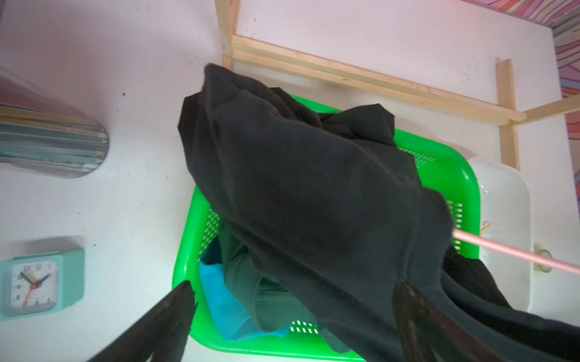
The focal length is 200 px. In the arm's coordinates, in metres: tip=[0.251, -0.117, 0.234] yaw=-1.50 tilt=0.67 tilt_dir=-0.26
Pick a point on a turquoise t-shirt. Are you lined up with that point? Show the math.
Turquoise t-shirt: pixel (220, 291)
Going straight down, the gripper lands at: (254, 237)
Gap right in the picture ≈ -0.041 m
Gap up in the picture ≈ -0.039 m
Picture right, in the arm's axes = (cos(yaw), sin(yaw)) = (cos(-1.50), sin(-1.50)) = (0.071, -0.997)
Picture up, in the arm's axes = (-sin(yaw), cos(yaw)) = (0.997, 0.071)
Move = gap right × picture right + gap up × picture up = -0.041 × (0.071, -0.997) + (-0.039) × (0.997, 0.071) = (-0.042, 0.038) m
Target = tip + move = (0.251, -0.117) + (-0.042, 0.038) = (0.209, -0.079) m
Distance to move = √((-0.042)² + 0.038²) = 0.057 m
Lined up (within 0.02 m)? 0.057 ≥ 0.02, so no
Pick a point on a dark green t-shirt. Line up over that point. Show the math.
Dark green t-shirt: pixel (266, 298)
Going straight down, the gripper lands at: (254, 237)
Gap right in the picture ≈ 0.001 m
Gap up in the picture ≈ -0.035 m
Picture right, in the arm's axes = (cos(yaw), sin(yaw)) = (cos(-1.50), sin(-1.50)) = (0.071, -0.997)
Picture up, in the arm's axes = (-sin(yaw), cos(yaw)) = (0.997, 0.071)
Move = gap right × picture right + gap up × picture up = 0.001 × (0.071, -0.997) + (-0.035) × (0.997, 0.071) = (-0.035, -0.003) m
Target = tip + move = (0.251, -0.117) + (-0.035, -0.003) = (0.216, -0.120) m
Distance to move = √((-0.035)² + (-0.003)²) = 0.035 m
Lined up before the move (within 0.02 m)? 0.035 ≥ 0.02, so no
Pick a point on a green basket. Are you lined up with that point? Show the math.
Green basket: pixel (464, 175)
Going straight down, the gripper lands at: (254, 237)
Gap right in the picture ≈ 0.295 m
Gap up in the picture ≈ 0.084 m
Picture right, in the arm's axes = (cos(yaw), sin(yaw)) = (cos(-1.50), sin(-1.50)) = (0.071, -0.997)
Picture up, in the arm's axes = (-sin(yaw), cos(yaw)) = (0.997, 0.071)
Move = gap right × picture right + gap up × picture up = 0.295 × (0.071, -0.997) + 0.084 × (0.997, 0.071) = (0.105, -0.288) m
Target = tip + move = (0.251, -0.117) + (0.105, -0.288) = (0.356, -0.405) m
Distance to move = √(0.105² + (-0.288)²) = 0.307 m
Lined up (within 0.02 m)? 0.307 ≥ 0.02, so no
